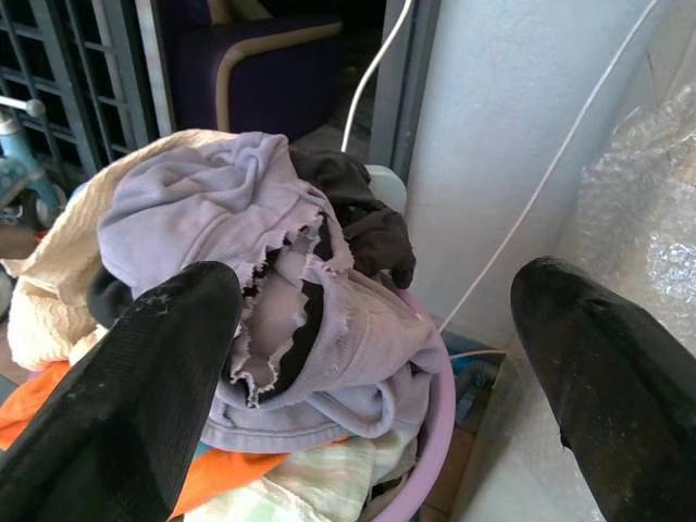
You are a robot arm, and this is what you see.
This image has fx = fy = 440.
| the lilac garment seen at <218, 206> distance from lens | 11.6 inches |
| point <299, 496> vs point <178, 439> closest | point <178, 439> |
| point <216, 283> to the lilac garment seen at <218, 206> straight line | 8.5 inches |
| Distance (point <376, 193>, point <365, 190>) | 3.3 inches |
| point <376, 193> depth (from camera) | 20.6 inches |
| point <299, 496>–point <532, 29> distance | 30.0 inches |
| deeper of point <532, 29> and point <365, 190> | point <532, 29> |
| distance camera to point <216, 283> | 3.6 inches |
